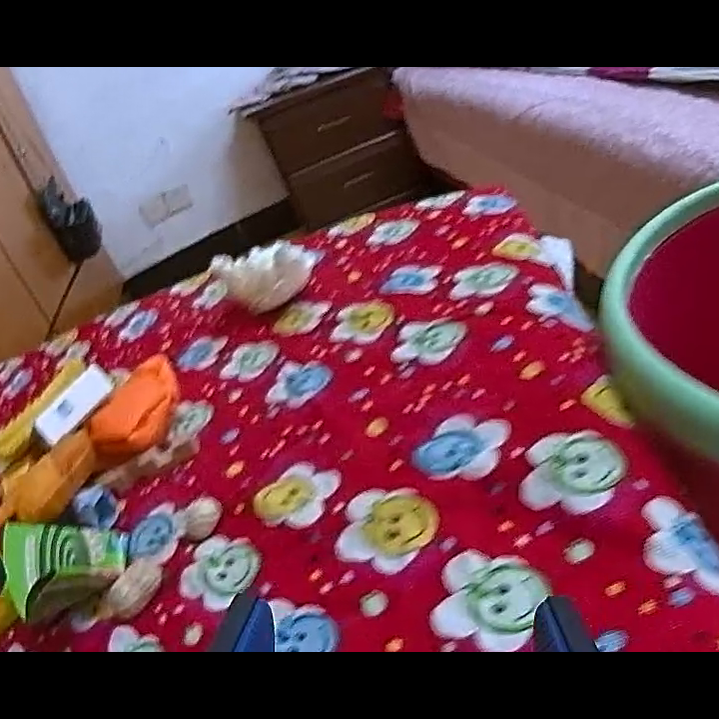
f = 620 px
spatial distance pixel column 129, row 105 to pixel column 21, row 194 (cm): 59.4
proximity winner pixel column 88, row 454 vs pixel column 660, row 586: pixel column 660, row 586
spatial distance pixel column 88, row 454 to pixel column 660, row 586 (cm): 27.4
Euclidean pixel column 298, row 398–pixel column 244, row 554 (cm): 9.9
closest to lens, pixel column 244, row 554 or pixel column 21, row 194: pixel column 244, row 554
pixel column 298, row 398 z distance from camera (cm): 32.2
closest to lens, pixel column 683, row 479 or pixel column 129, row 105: pixel column 683, row 479
